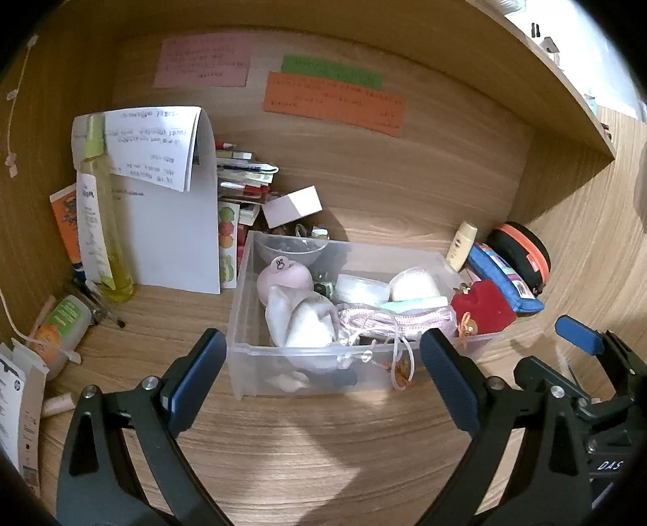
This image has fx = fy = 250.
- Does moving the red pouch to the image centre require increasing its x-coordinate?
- no
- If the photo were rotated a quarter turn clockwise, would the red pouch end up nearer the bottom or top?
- bottom
